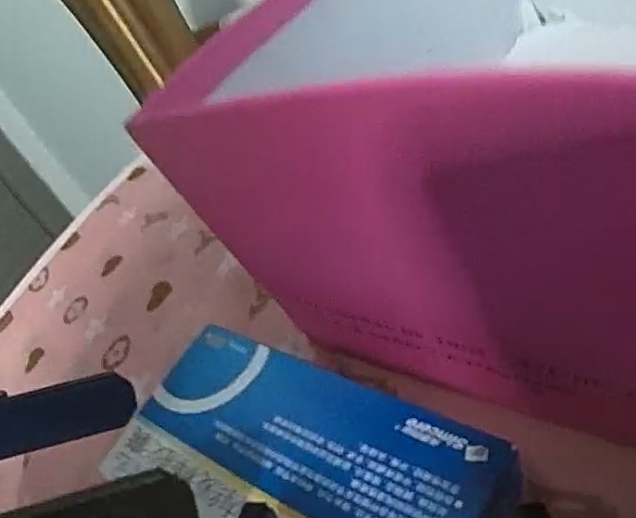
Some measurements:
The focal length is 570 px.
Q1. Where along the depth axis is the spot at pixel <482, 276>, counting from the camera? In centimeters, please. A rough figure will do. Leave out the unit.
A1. 10

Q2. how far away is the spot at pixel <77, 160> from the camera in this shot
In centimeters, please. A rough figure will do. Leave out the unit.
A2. 122

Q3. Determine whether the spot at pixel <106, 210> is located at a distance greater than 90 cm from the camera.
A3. no

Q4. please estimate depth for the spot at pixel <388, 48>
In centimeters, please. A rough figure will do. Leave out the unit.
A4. 22

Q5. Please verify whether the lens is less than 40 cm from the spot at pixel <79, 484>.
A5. yes

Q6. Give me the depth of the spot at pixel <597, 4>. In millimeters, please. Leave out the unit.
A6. 260

